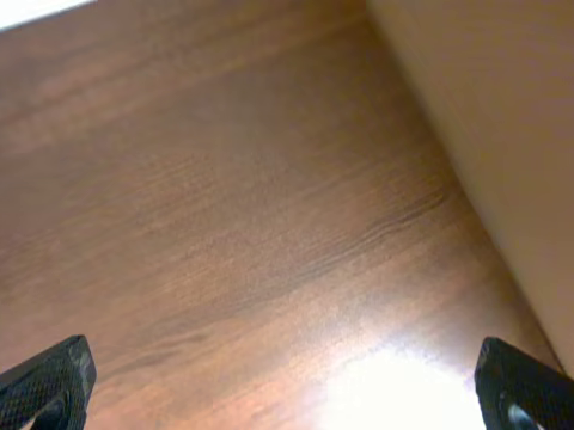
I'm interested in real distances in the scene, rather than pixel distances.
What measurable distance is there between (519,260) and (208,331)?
1.257ft

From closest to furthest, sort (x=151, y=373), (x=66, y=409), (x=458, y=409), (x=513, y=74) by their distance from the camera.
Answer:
(x=66, y=409), (x=513, y=74), (x=151, y=373), (x=458, y=409)

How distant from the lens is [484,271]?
0.493 metres

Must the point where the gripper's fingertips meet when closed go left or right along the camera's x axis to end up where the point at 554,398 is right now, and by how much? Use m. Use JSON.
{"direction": "right", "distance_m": 0.048}

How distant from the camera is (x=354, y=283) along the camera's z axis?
0.463 meters

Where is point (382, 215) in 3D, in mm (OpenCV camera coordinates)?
(118, 1, 482)

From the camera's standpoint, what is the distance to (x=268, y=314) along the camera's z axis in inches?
17.38

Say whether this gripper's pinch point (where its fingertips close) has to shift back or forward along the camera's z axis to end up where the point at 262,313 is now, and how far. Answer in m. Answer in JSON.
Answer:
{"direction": "forward", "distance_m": 0.346}

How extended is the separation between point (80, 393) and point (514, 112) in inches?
17.27

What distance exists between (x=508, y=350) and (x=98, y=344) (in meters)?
0.422

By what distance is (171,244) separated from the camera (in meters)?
0.437

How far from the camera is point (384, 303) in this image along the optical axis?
1.526ft

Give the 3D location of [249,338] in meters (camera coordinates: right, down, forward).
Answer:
(-0.042, 0.138, 0.434)

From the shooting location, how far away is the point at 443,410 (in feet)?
1.497

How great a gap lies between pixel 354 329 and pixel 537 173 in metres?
0.258

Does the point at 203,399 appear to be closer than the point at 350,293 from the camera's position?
Yes

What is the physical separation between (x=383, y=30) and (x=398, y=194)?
22.6 cm

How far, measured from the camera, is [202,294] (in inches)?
17.06

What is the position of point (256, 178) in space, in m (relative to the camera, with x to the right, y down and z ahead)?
(-0.036, -0.043, 0.464)

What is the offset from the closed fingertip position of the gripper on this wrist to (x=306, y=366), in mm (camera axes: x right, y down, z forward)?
(23, 137, 345)

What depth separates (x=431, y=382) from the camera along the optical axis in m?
0.459

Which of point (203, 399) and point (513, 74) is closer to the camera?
point (513, 74)

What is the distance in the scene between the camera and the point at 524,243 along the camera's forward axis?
0.457 metres

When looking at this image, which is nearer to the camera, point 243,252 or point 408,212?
point 243,252

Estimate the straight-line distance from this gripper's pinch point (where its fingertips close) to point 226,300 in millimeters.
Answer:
354

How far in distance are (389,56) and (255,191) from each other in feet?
0.857

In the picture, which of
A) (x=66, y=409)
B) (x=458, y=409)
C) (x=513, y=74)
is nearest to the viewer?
(x=66, y=409)
